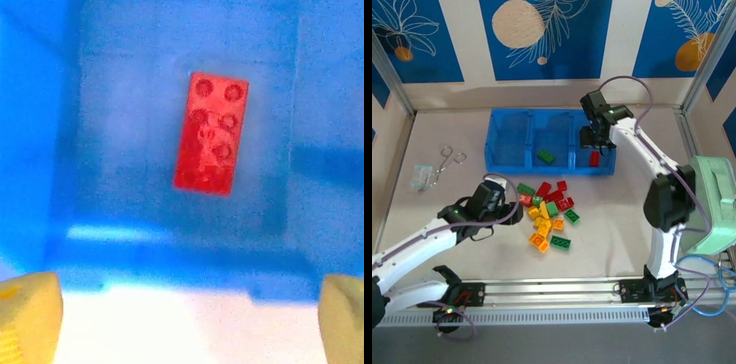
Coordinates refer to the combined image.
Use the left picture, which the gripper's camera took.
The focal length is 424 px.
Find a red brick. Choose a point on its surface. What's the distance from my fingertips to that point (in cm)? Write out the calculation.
Where the fingertips would meet: pixel (191, 293), depth ≈ 9.4 cm
Red brick: pixel (212, 131), depth ≈ 22.8 cm
Forward = object depth - fingertip depth = 22.8 - 9.4 = 13.4 cm
Right of the fingertips ≈ 1.3 cm
Down from the fingertips ≈ -4.0 cm
Straight-line distance = sqrt(forward^2 + right^2 + down^2) = sqrt(13.4^2 + 1.3^2 + (-4.0)^2) = 14.0 cm
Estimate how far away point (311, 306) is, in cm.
25.3
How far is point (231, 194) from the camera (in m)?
0.248
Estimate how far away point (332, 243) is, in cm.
18.4
